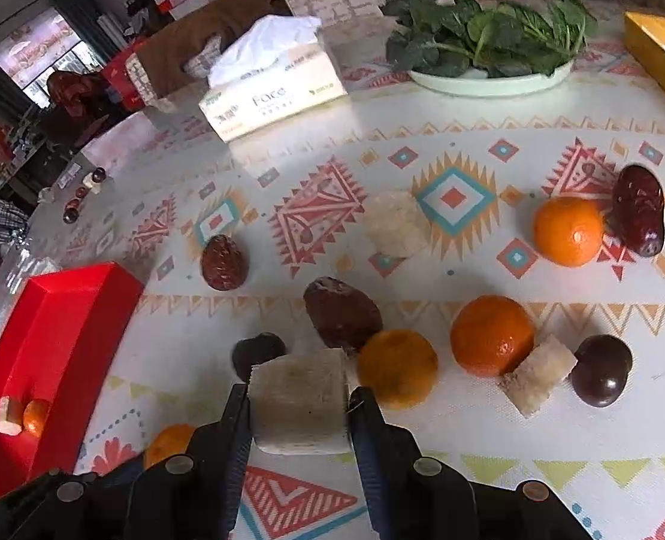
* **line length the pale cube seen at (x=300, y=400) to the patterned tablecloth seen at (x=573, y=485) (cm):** 12
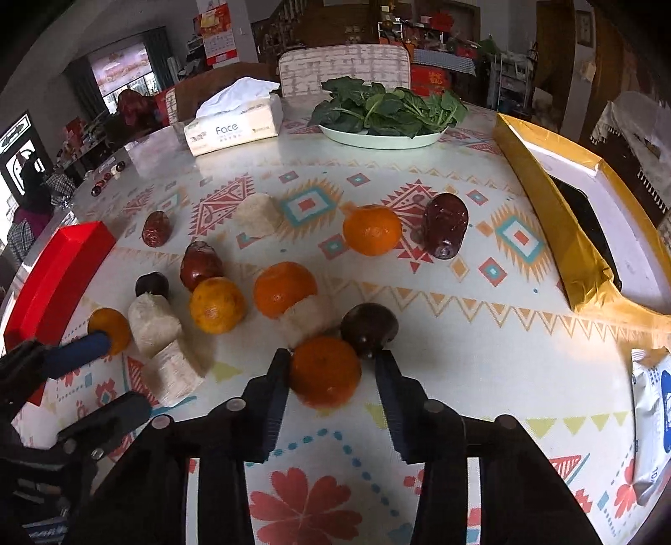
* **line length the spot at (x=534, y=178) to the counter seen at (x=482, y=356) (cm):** 19
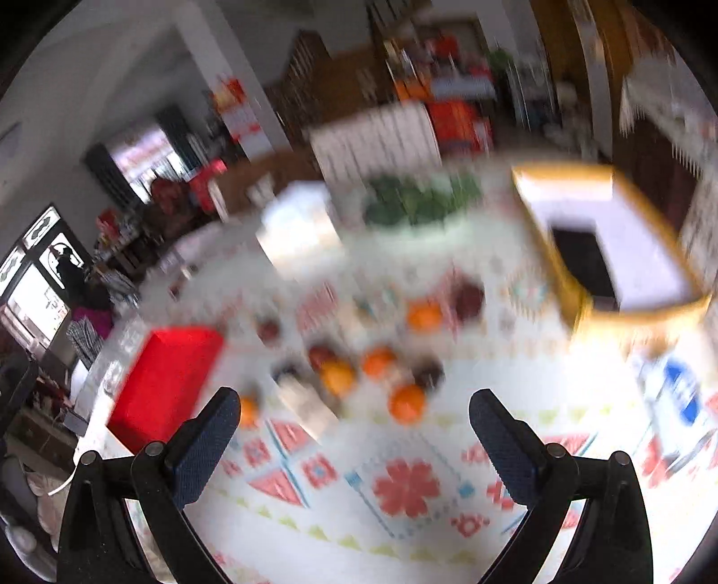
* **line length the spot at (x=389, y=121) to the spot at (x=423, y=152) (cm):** 15
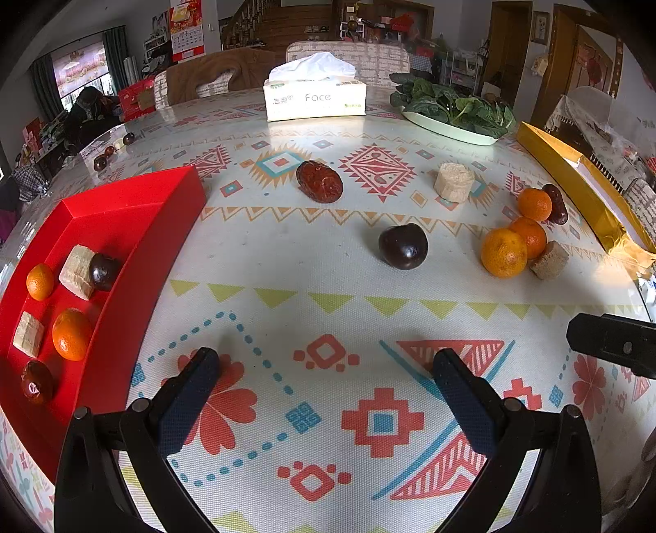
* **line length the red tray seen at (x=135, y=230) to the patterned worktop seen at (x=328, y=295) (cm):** 18
